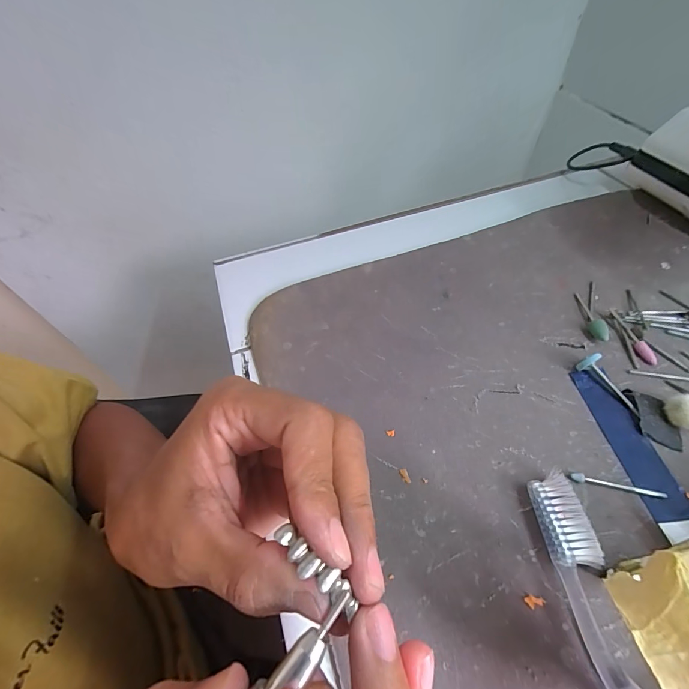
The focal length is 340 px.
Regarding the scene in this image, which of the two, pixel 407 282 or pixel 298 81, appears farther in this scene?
pixel 298 81

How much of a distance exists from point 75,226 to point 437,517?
50.7cm

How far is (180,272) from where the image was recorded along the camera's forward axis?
52.5cm

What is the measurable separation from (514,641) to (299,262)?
28.9 cm

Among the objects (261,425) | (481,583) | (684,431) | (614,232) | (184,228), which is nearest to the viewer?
(261,425)

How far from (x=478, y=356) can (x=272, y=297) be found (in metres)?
0.154

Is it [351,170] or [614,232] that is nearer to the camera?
[614,232]

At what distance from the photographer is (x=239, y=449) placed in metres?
0.137

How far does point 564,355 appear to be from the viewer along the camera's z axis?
8.70 inches

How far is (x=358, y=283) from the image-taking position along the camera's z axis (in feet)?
0.884

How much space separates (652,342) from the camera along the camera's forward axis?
219 millimetres

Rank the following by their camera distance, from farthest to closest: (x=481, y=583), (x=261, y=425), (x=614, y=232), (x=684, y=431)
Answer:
(x=614, y=232)
(x=684, y=431)
(x=481, y=583)
(x=261, y=425)

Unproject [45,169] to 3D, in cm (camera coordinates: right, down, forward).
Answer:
(-31.4, -18.4, 36.0)

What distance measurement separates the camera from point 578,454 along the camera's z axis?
0.183 meters

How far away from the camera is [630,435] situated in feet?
0.614

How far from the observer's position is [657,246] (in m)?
0.270

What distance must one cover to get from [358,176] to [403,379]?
42.1cm

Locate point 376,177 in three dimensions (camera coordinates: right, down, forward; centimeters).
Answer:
(5.1, -26.8, 55.1)

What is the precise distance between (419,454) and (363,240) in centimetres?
21.1

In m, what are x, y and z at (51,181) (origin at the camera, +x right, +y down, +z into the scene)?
(-0.318, -0.177, 0.372)

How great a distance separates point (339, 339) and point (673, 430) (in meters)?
0.196

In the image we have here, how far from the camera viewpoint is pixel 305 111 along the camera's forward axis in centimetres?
35.9

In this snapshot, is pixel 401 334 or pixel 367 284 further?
pixel 367 284
